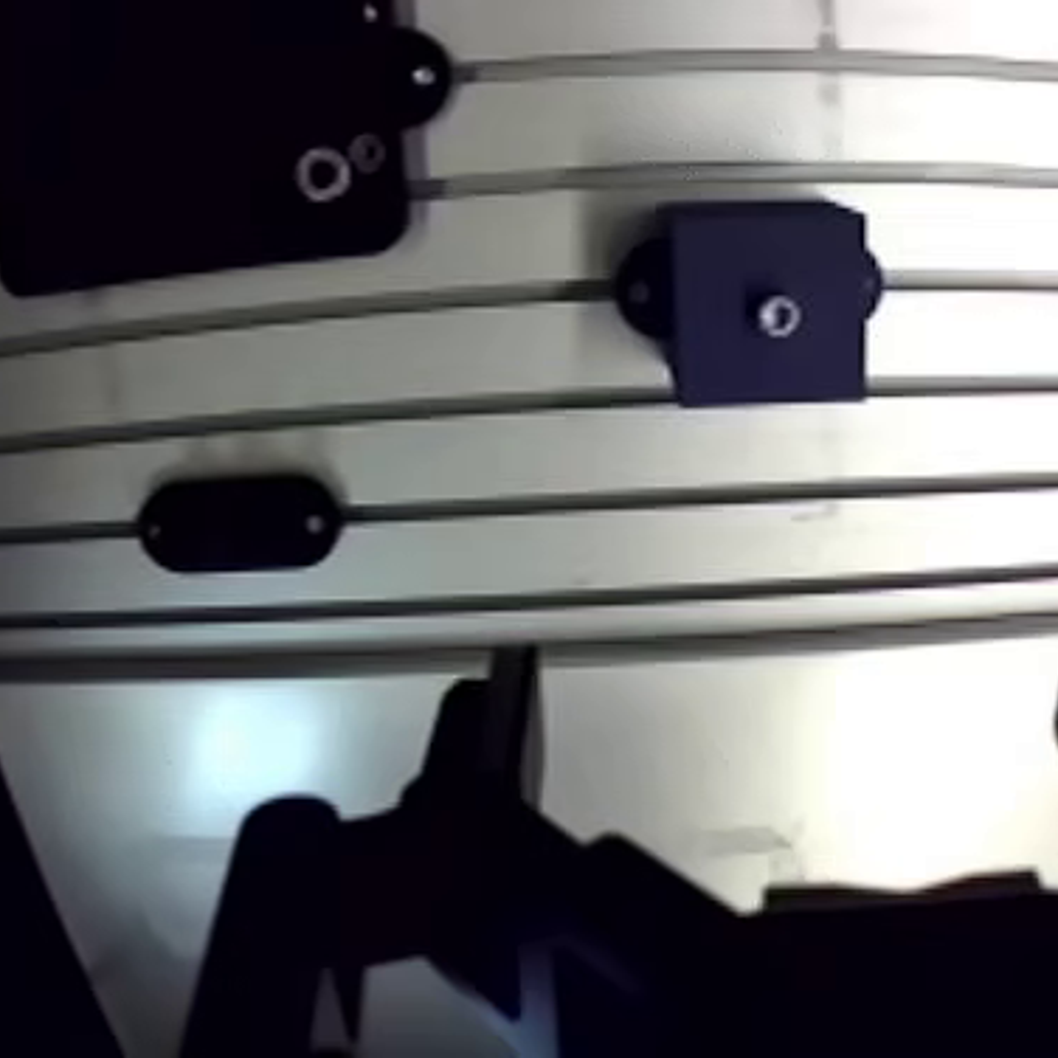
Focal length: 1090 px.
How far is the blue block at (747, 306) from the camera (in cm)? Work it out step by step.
True span ≈ 7.9 cm
Endpoints: (747, 201), (747, 403)
Span in the image = 403 - 201 = 202 px
Depth = focal length * true span / span in the image = 1090 * 7.9 / 202 = 42.6 cm
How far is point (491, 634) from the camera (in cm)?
53.5
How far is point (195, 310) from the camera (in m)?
0.47
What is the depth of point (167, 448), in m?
0.49
